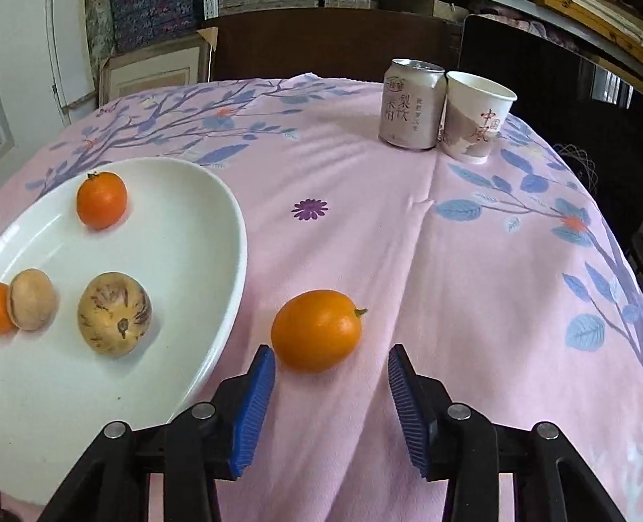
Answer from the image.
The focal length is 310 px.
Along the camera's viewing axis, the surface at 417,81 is two hundred forty-five millimetres out.
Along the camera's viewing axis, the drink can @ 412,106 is two hundred sixty-one millimetres out.
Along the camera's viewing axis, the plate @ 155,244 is one hundred eighty-eight millimetres out.
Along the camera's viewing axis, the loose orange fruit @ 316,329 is one hundred twenty-two millimetres out.
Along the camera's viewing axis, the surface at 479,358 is one hundred thirty-four millimetres out.
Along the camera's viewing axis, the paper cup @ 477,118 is two hundred forty-one millimetres out.
